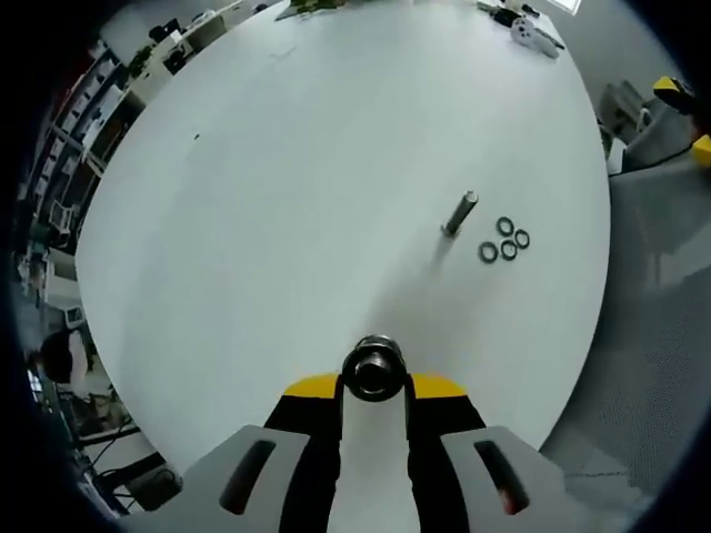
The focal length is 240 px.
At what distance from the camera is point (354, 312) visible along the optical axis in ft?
0.613

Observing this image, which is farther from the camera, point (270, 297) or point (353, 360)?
point (270, 297)

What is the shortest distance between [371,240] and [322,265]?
1.82 inches

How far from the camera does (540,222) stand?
18.7cm

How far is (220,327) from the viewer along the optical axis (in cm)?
19.3

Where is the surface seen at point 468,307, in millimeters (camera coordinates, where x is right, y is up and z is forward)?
(80, -30, 181)

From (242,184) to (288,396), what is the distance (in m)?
0.226

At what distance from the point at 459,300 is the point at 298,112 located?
27.5 centimetres

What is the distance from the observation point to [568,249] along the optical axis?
0.181 m

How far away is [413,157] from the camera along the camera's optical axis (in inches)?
8.15

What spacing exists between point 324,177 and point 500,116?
22.9 centimetres

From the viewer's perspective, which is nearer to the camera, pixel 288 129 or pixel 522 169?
pixel 522 169

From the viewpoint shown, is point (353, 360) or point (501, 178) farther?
point (501, 178)

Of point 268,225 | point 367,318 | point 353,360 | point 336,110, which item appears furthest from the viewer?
point 336,110

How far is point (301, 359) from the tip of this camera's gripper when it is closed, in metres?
0.085

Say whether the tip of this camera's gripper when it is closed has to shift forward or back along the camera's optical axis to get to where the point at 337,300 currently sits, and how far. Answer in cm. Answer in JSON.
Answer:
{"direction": "forward", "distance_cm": 6.5}

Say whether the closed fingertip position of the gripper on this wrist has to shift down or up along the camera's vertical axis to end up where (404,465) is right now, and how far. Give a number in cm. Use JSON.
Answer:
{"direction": "down", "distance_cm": 12.8}

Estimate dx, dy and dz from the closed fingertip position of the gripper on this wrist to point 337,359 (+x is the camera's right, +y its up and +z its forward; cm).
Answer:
(-2.5, -2.2, 5.7)

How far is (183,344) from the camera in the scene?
192 mm

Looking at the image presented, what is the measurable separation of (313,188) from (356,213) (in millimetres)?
51

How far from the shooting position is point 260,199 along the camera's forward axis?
21.2 cm

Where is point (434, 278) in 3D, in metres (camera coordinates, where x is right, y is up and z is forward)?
(0.052, -0.006, 0.187)

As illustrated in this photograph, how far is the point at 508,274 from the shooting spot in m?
0.182

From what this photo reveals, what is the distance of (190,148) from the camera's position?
0.243 m

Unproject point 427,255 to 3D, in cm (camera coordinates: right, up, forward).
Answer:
(4.6, 1.2, 19.0)

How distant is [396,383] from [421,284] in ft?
0.318

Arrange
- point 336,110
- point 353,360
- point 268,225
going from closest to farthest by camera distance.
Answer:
point 353,360, point 268,225, point 336,110
